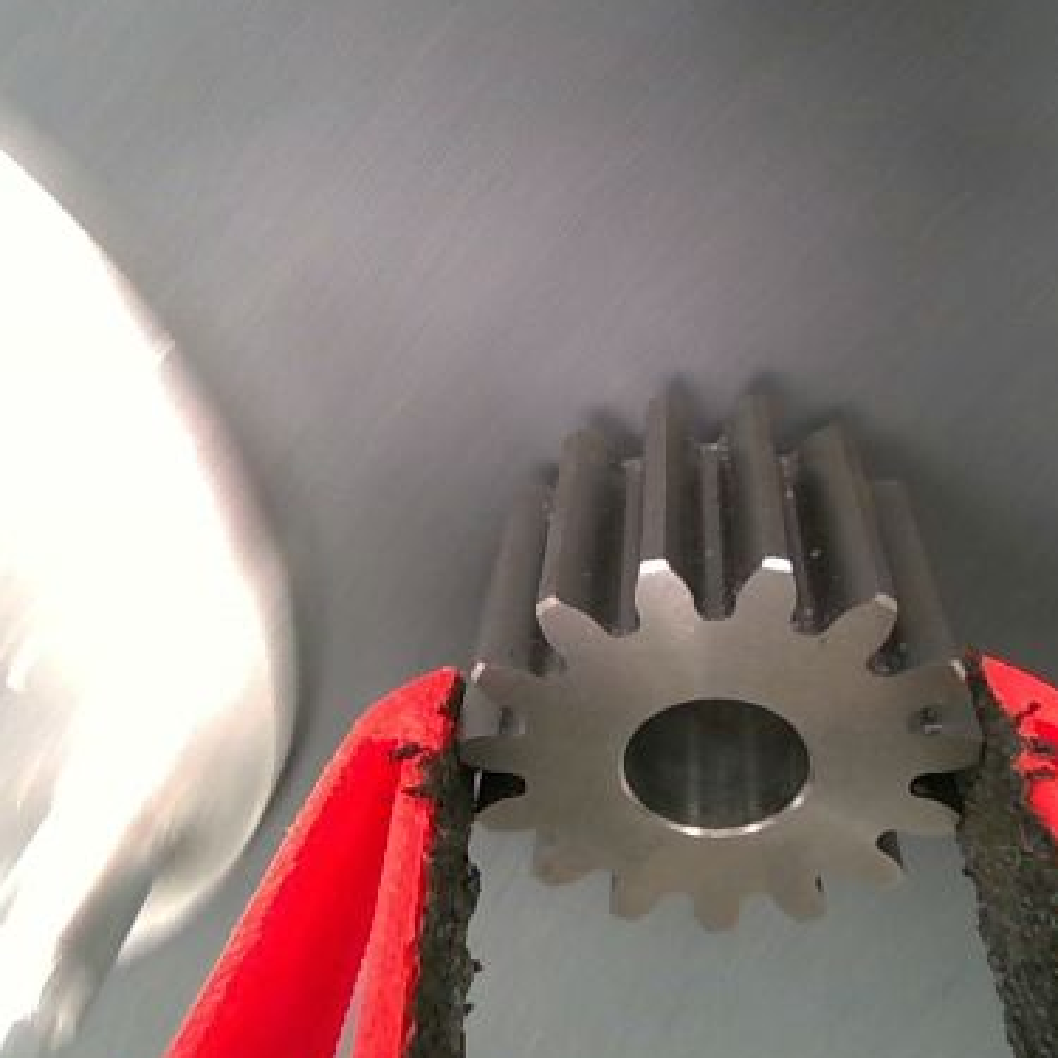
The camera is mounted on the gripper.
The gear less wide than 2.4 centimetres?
no

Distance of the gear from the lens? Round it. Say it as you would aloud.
ten centimetres

